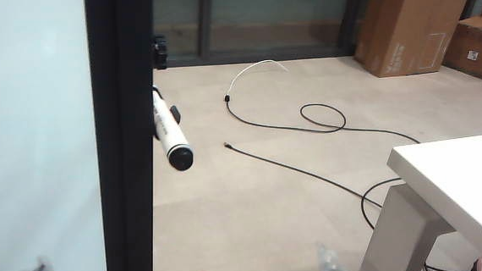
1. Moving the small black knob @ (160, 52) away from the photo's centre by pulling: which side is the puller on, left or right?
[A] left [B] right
A
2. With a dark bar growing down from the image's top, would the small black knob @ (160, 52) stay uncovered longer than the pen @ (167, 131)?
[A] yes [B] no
B
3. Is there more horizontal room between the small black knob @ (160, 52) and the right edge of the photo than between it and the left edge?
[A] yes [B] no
A
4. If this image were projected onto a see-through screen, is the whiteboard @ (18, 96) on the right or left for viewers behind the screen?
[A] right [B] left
A
